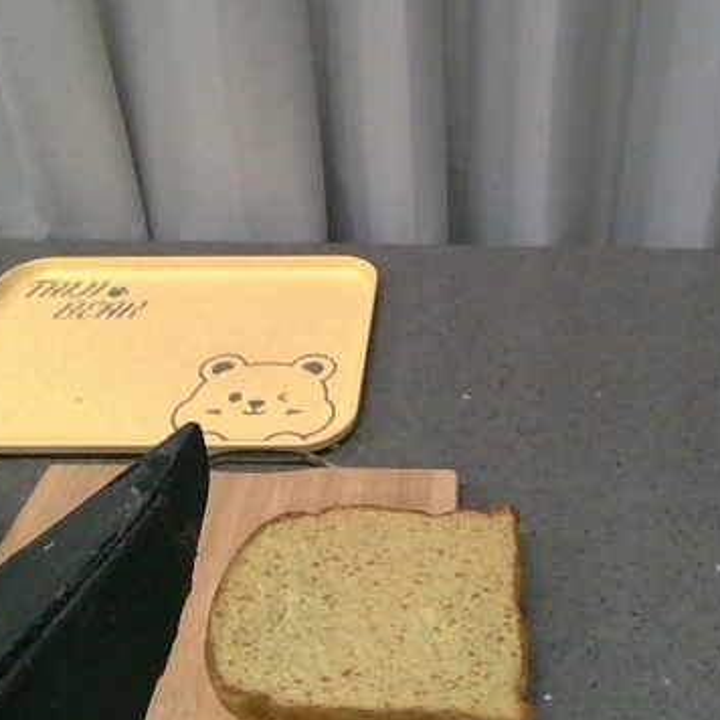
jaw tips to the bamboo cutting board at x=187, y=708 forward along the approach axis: 13cm.
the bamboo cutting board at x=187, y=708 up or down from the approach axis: Down.
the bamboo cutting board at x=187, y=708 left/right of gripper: Left.
